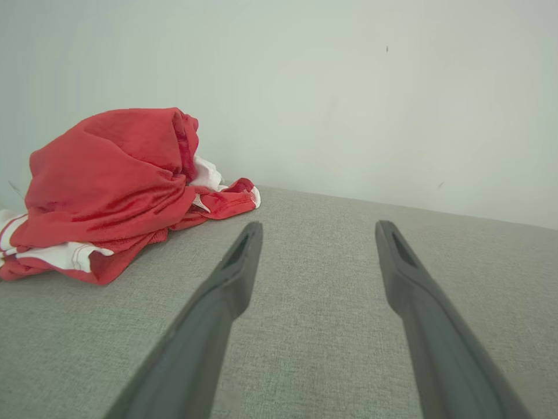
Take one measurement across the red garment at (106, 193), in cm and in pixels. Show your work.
True span ~ 13.0 cm
Edge pixels: (73, 127), (137, 252)
Span in the image = sqrt((137 - 73)**2 + (252 - 127)**2) = 140 px
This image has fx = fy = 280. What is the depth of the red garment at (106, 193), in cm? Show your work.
Distance from the camera = focal length * true span / span in the image = 280 * 13.0 / 140 = 26.0 cm
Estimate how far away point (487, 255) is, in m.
0.358
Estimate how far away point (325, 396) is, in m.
0.192
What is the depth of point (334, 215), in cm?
40.5
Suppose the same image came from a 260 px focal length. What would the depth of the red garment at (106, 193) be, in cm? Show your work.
Distance from the camera = focal length * true span / span in the image = 260 * 13.0 / 140 = 24.1 cm
